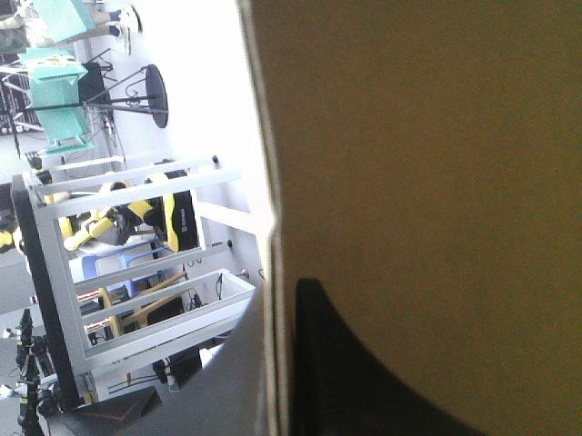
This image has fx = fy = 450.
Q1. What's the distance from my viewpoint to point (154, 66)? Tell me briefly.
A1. Point (154, 66) lies at roughly 371.8 cm from the camera.

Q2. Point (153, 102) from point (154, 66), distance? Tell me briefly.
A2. From point (153, 102) to point (154, 66) it is 31.6 cm.

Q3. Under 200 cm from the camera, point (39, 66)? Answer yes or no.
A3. no

